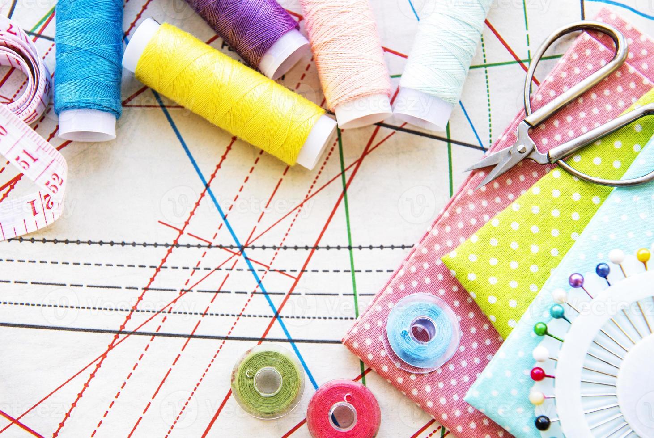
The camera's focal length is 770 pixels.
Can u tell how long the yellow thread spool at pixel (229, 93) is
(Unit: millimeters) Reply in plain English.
My estimate is 63 mm.
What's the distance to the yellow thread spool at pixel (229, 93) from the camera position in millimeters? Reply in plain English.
It's roughly 218 mm from the lens.
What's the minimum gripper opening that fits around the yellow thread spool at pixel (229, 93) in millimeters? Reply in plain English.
Just about 19 mm.
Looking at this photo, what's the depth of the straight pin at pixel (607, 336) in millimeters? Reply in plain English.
Approximately 201 mm.
